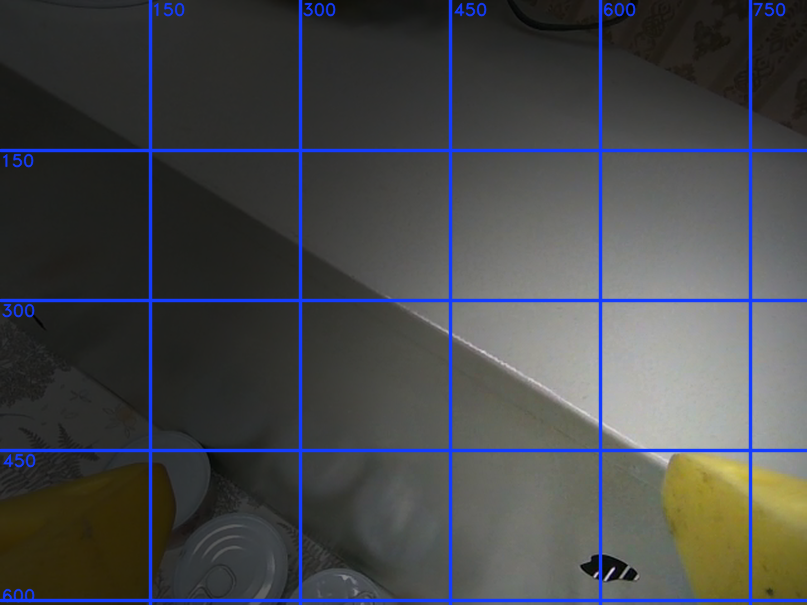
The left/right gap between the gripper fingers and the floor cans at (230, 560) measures 12.3cm left.
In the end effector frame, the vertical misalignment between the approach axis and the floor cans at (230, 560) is 23.1cm down.
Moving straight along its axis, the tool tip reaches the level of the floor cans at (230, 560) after 15.2cm.
